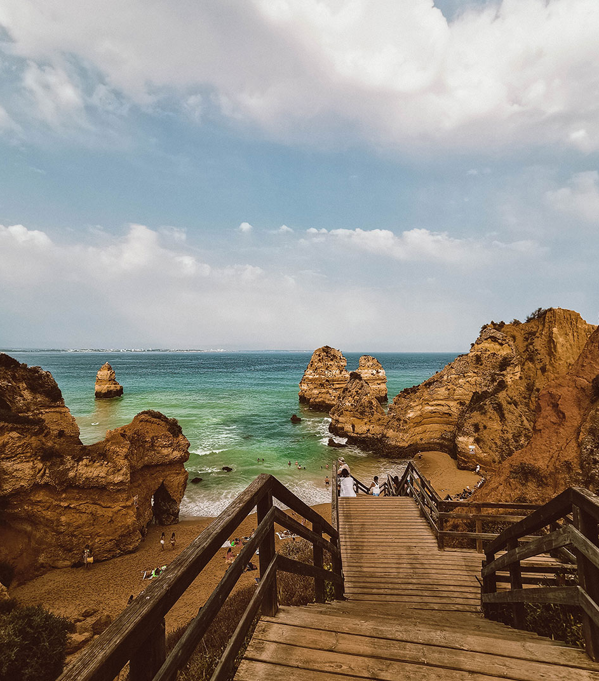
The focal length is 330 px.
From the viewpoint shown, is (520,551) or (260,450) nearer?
(520,551)

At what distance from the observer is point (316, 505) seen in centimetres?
2200

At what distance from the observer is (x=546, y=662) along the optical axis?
261 cm

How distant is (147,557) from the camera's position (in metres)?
16.0

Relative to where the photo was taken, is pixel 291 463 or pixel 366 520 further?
pixel 291 463

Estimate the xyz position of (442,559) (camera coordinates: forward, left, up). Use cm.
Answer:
(811, -350, -536)

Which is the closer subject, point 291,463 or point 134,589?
point 134,589

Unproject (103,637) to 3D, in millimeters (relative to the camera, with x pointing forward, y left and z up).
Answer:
(1328, 776, -1177)

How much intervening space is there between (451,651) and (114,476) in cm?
1643

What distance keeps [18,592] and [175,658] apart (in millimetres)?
17399

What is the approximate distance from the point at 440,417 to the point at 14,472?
29369 mm

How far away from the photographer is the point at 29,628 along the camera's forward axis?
31.1 ft

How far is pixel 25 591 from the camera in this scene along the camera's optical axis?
42.7 ft

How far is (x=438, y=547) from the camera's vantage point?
8.66m

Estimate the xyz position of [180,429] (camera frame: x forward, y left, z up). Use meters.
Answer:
(20.52, 7.37, -5.51)

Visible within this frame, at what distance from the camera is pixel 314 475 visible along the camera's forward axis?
90.0 feet

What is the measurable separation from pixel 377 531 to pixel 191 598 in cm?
916

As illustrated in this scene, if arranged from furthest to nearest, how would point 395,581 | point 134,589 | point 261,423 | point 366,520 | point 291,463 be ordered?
point 261,423 → point 291,463 → point 134,589 → point 366,520 → point 395,581

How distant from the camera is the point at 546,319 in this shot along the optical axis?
26475 millimetres

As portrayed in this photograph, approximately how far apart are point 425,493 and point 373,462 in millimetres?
20216

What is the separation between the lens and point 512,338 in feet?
95.5

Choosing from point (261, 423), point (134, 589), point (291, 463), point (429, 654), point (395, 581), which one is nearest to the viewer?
point (429, 654)

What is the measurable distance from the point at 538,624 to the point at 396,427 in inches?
1064
